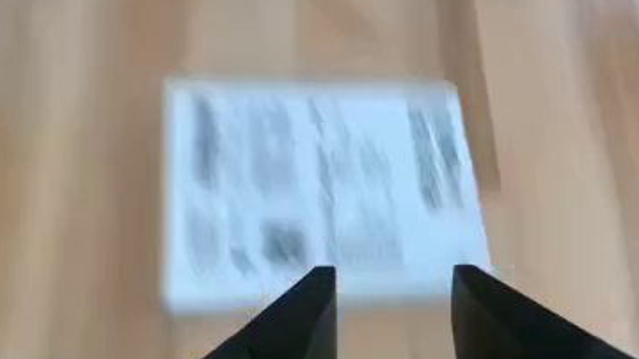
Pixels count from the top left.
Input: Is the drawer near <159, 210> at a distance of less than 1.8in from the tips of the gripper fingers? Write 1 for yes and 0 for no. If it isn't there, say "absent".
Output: absent
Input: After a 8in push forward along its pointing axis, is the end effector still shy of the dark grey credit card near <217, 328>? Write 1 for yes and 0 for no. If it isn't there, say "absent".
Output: absent
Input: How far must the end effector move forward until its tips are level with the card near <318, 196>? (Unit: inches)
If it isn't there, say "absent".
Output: 4.1in
